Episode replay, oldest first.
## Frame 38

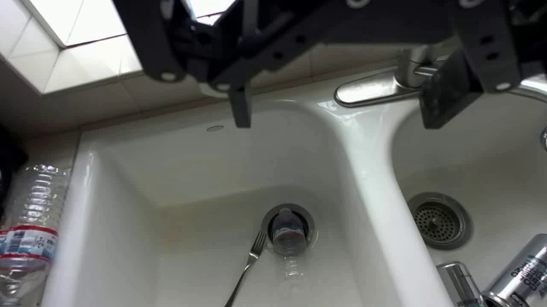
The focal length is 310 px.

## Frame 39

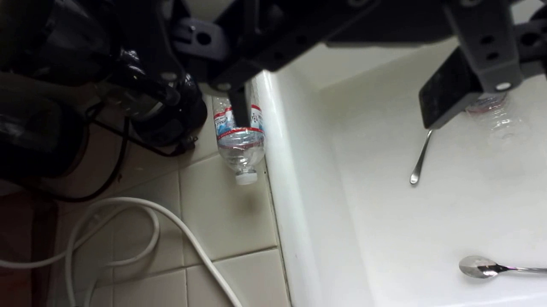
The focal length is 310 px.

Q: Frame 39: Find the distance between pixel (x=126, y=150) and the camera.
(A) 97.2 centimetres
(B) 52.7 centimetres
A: B
